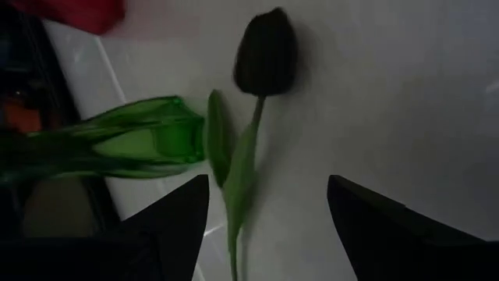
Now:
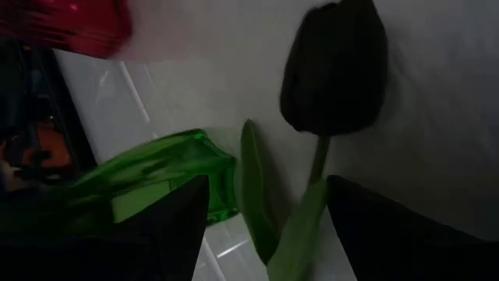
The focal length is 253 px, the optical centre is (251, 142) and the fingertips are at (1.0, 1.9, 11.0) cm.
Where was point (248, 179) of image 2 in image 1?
[210, 130]
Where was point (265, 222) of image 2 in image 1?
[222, 161]
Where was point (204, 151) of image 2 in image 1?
[180, 111]
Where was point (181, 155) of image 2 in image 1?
[162, 111]
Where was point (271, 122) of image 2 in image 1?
[228, 90]
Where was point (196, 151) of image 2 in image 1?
[173, 110]
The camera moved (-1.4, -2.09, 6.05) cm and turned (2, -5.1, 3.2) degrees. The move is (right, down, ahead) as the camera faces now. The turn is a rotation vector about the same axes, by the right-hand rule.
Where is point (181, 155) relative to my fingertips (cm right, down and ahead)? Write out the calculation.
In image 1: (162, 111)
Lens distortion: small
Without the rotation = (162, 111) rotated by (-2, 5.1, -3.2) degrees = (186, 125)
Disparity in y = 125 − 155 = -30 px
Pixels from centre = 125 − 142 = -17 px
Depth = (focal length × move down − pixels from centre × move ahead) / disparity = (253 × (-2.09) − (-17) × 6.05) / (-30) = (-528.77 − (-102.85)) / (-30) = -425.92 / (-30) = 14.2 cm
Right of the camera = (x − centre x) × depth / focal length = (181 − 251) × 14.2 / 253 = -3.9 cm
Down from the camera = (y − centre y) × depth / focal length = (155 − 142) × 14.2 / 253 = 0.7 cm
Offset = (right, down, depth) − fingertips = (-3.9, 0.7, 14.2) − (1.0, 1.9, 11.0) = (-4.9, -1.2, 3.2) cm
Is that point where the fingertips would close? no
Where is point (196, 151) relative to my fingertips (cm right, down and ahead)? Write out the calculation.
In image 1: (173, 110)
Lens distortion: small
Without the rotation = (173, 110) rotated by (-2, 5.1, -3.2) degrees = (196, 123)
Disparity in y = 123 − 151 = -28 px
Pixels from centre = 123 − 142 = -19 px
Depth = (focal length × move down − pixels from centre × move ahead) / disparity = (253 × (-2.09) − (-19) × 6.05) / (-28) = (-528.77 − (-114.95)) / (-28) = -413.82 / (-28) = 14.8 cm
Right of the camera = (x − centre x) × depth / focal length = (196 − 251) × 14.8 / 253 = -3.2 cm
Down from the camera = (y − centre y) × depth / focal length = (151 − 142) × 14.8 / 253 = 0.5 cm
Offset = (right, down, depth) − fingertips = (-3.2, 0.5, 14.8) − (1.0, 1.9, 11.0) = (-4.2, -1.4, 3.8) cm
Is that point where the fingertips would close? no
